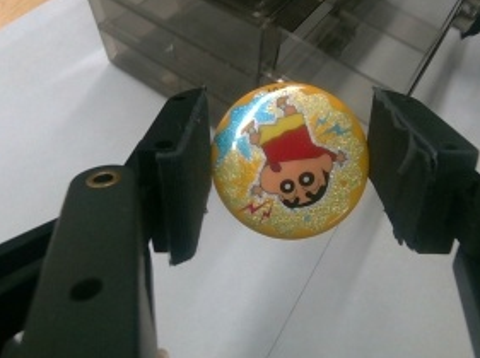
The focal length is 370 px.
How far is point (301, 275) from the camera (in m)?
0.213
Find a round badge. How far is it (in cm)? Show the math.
Location: (287, 145)
Endpoints: (212, 161), (368, 161)
Size in the image = 368 - 212 = 156 px
True size: about 4.0 cm
Depth = focal length * true size / size in the image = 370 * 4.0 / 156 = 9.5 cm
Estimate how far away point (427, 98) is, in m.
0.300
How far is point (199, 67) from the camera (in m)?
0.223
